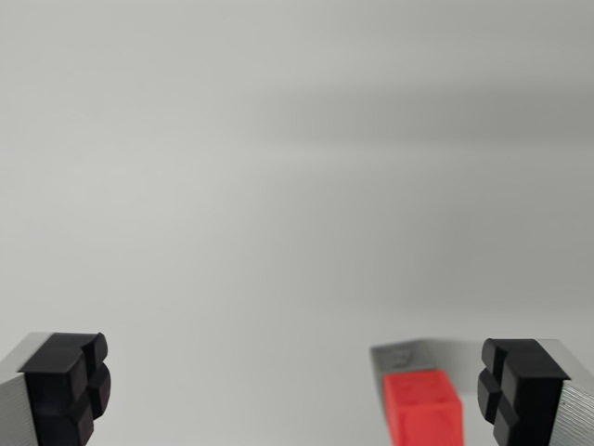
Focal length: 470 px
Not the pixel distance, the real one: how far is the surface at 435,219 from the surface at 155,364? No need to be exact.
About 316 millimetres apart.

distance camera the surface at 155,364
No need to be exact.
About 482 millimetres from the camera.

How much is the distance from the surface at 208,248 to the surface at 377,72? No need to be exact.
It comes to 227 millimetres.

Does the gap between the lens and the surface at 377,72 exceed 800 millimetres?
No.

please estimate depth for the surface at 447,159
No need to be exact.
The depth is 438 millimetres.

How distant is the surface at 509,137 from the surface at 170,127? No need to be exact.
Roughly 311 millimetres.

